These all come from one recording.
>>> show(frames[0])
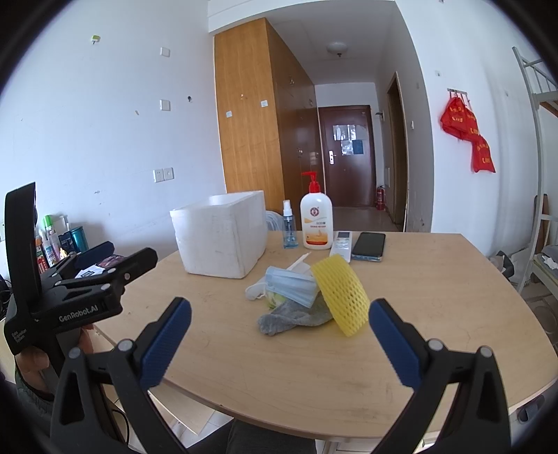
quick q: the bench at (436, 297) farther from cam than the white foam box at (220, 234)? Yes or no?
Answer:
no
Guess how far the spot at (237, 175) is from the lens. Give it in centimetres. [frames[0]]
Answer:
about 194.0 centimetres
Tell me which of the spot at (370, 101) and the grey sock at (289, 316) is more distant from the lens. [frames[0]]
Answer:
the spot at (370, 101)
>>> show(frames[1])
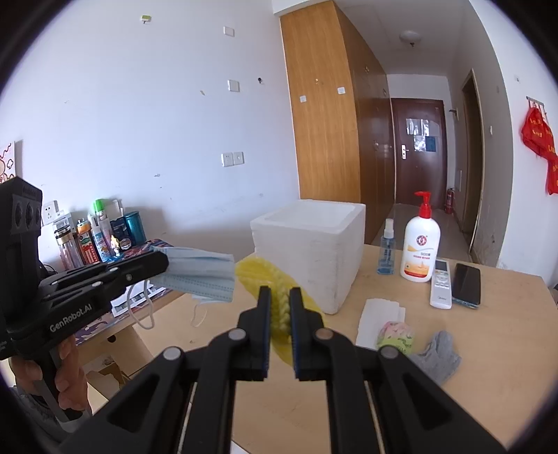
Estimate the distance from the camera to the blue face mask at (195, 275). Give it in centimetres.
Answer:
about 18.1 centimetres
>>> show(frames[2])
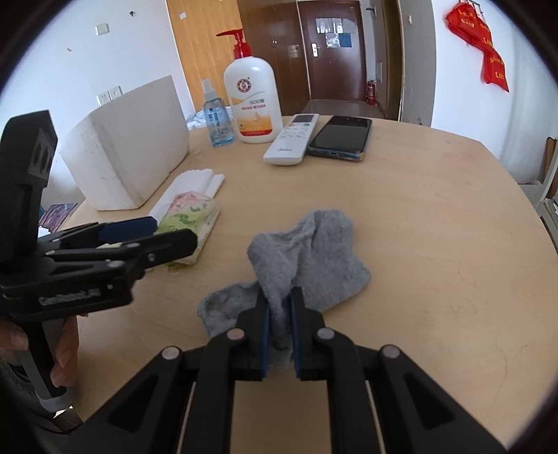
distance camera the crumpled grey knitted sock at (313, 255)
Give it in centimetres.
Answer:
about 14.1 centimetres
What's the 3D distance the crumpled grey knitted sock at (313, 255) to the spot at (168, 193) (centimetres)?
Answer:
about 20.4 centimetres
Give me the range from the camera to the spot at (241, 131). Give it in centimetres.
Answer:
about 32.0 centimetres
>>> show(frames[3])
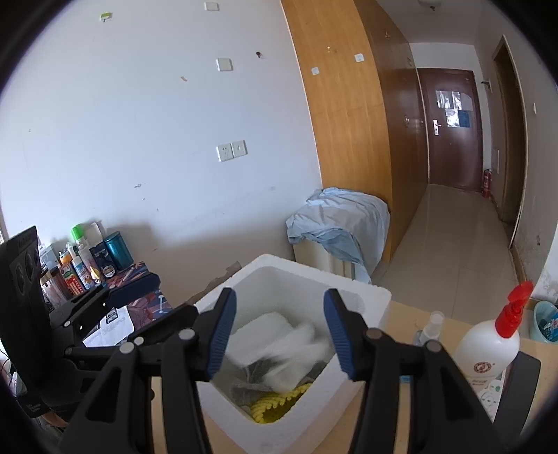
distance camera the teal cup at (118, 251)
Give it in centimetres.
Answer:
about 68.8 centimetres
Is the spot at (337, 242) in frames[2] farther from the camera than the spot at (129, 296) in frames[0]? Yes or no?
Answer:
no
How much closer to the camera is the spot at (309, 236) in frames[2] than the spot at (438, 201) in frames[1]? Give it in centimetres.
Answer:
299.4 centimetres
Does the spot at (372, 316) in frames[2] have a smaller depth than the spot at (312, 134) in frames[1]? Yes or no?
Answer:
yes
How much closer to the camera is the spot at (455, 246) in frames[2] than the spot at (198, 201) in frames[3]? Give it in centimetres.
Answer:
85.7 centimetres
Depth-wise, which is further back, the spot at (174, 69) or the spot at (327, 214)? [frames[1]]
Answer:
the spot at (174, 69)
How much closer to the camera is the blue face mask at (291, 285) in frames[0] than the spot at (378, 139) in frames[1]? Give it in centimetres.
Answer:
180.7 centimetres
